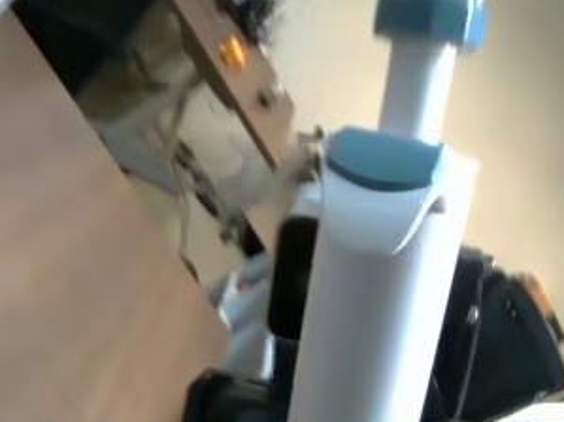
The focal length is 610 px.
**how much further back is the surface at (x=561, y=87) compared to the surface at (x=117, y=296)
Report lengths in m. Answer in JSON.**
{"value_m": 3.182}

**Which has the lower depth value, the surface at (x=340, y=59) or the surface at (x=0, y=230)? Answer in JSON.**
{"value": "surface at (x=0, y=230)"}

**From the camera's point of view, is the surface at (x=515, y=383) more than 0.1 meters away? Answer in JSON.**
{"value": true}

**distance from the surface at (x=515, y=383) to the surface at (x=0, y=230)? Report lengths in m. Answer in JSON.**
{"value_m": 0.534}

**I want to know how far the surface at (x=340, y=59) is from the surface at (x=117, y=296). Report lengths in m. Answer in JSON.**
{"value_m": 3.262}

